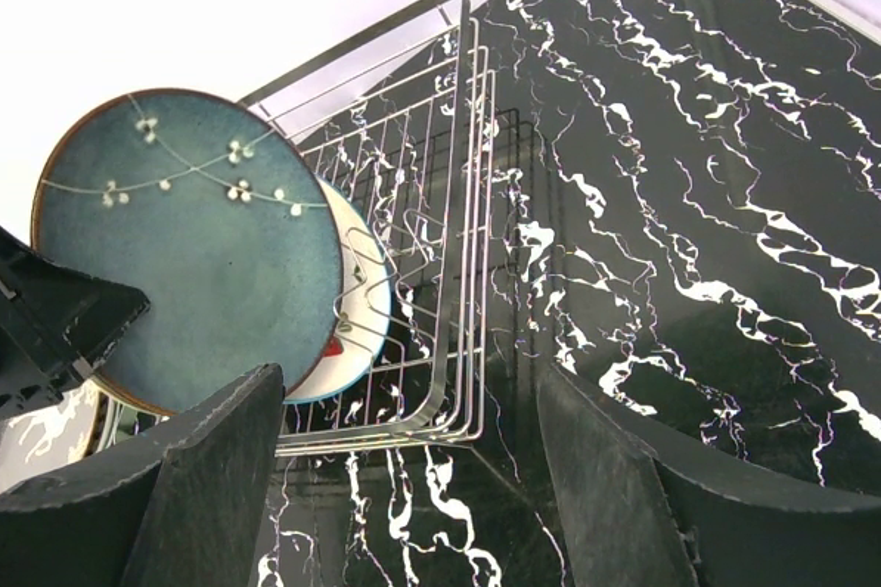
How far ahead, along the approach direction, is the racked dark teal plate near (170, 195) from the gripper fingers, in cm? Answer: about 20.4cm
Could you work out how far sideways the hand needs to shift to line up with the racked dark teal plate, in cm? Answer: left by 15.0cm
